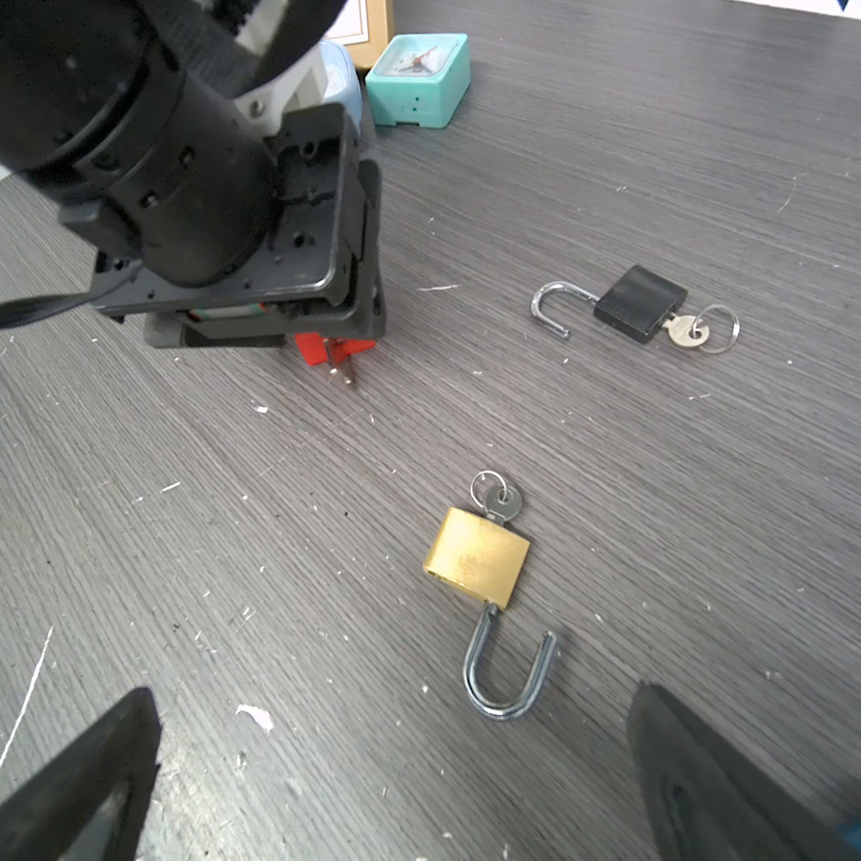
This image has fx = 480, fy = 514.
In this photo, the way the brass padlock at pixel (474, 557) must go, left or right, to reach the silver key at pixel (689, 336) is right.
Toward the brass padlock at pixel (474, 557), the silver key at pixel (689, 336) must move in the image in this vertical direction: down.
